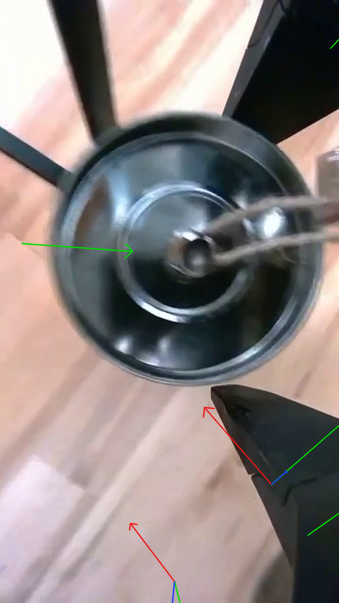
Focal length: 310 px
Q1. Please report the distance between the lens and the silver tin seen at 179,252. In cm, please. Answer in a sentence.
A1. The range from the camera to the silver tin seen at 179,252 is 9.5 centimeters.

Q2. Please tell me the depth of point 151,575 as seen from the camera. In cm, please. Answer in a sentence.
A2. Seen from the camera, point 151,575 lies at a depth of 16.8 centimeters.

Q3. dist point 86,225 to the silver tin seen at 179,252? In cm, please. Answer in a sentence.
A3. The segment joining point 86,225 and the silver tin seen at 179,252 has a length of 2.9 centimeters.

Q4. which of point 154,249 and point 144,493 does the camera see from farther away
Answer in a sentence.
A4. Comparing point 144,493 and point 154,249, the more distant object is point 144,493.

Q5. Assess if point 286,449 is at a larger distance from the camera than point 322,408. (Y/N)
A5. N

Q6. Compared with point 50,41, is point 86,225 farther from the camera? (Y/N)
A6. N

